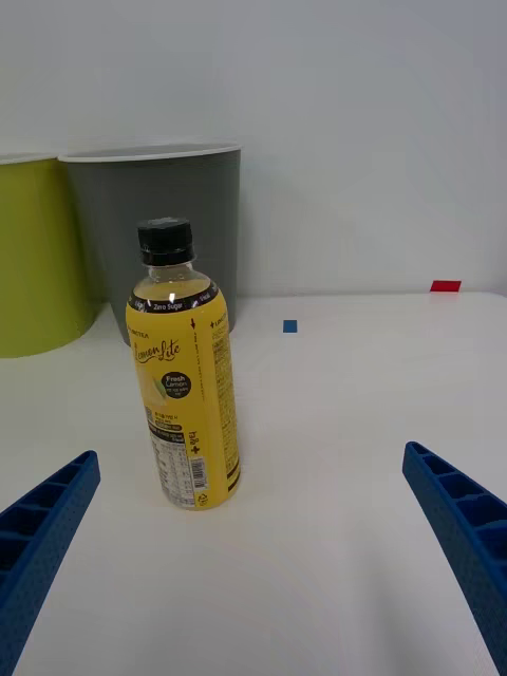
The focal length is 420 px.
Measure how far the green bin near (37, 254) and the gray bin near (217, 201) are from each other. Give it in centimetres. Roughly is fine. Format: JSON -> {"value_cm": 22}
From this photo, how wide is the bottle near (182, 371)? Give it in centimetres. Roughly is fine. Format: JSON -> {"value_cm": 6}
